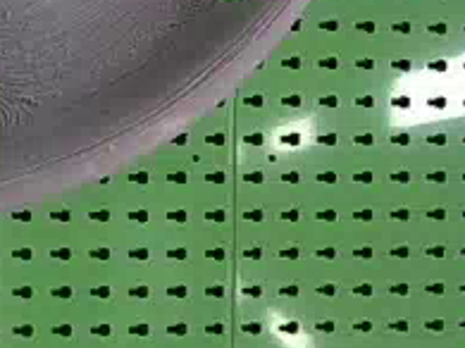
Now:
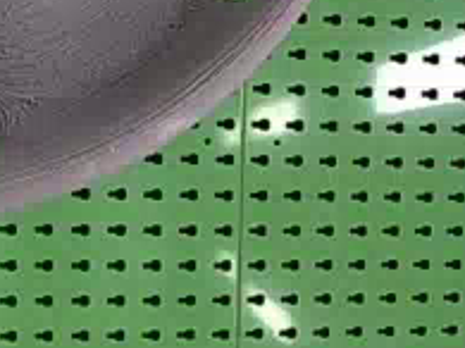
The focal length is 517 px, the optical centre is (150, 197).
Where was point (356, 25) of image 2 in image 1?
[354, 30]
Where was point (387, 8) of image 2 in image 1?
[388, 12]
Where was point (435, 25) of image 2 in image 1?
[440, 29]
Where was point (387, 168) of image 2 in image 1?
[393, 183]
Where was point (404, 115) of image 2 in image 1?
[409, 126]
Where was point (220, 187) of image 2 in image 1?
[211, 206]
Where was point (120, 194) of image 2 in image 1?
[103, 215]
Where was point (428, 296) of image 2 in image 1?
[443, 322]
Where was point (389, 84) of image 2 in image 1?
[392, 93]
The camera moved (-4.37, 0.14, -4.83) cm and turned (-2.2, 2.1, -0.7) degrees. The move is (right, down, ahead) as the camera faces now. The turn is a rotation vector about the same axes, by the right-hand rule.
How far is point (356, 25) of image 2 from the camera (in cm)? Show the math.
Match in image 1: (354, 30)
Lens distortion: small
With the camera's turn undone = (354, 30) rotated by (2.2, -2.1, 0.7) degrees = (337, 13)
Shift in x = 337 - 356 = -19 px
Pixels from centre = 337 - 150 = 187 px
Depth = (focal length · move right - pixels from centre · move ahead) / shift = (517 · (-4.37) - 187 · (-4.83)) / (-19) = (-2259.29 - (-903.21)) / (-19) = -1356.08 / (-19) = 71.4 cm
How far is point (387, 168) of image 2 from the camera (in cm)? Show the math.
Match in image 1: (393, 183)
Lens distortion: small
With the camera's turn undone = (393, 183) rotated by (2.2, -2.1, 0.7) degrees = (371, 166)
Shift in x = 371 - 387 = -16 px
Pixels from centre = 371 - 150 = 221 px
Depth = (focal length · move right - pixels from centre · move ahead) / shift = (517 · (-4.37) - 221 · (-4.83)) / (-16) = (-2259.29 - (-1067.43)) / (-16) = -1191.86 / (-16) = 74.5 cm
